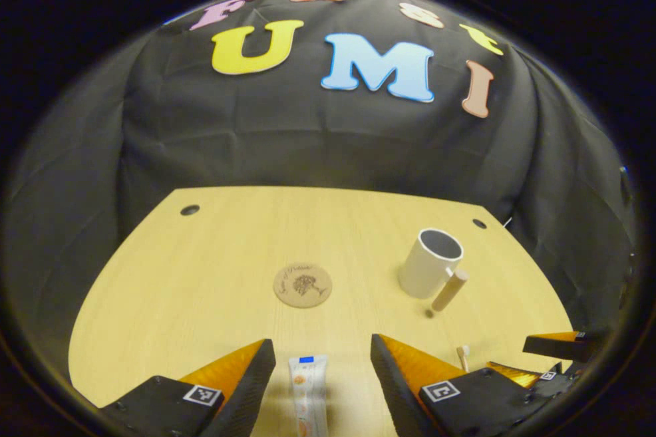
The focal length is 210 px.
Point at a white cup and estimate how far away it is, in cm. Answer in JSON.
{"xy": [425, 273], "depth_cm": 27.8}
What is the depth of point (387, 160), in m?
0.741
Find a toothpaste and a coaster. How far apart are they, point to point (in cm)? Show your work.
Toothpaste: at (307, 368), depth ≈ 20.6 cm
Coaster: at (301, 281), depth ≈ 32.8 cm
Offset across the image ≈ 9.8 cm
Depth offset = 32.8 - 20.6 = 12.2 cm
Straight-line distance = √(offset across the image² + depth offset²) = √(9.8² + 12.2²) = 15.6 cm
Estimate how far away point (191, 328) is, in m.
0.232
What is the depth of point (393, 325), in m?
0.268
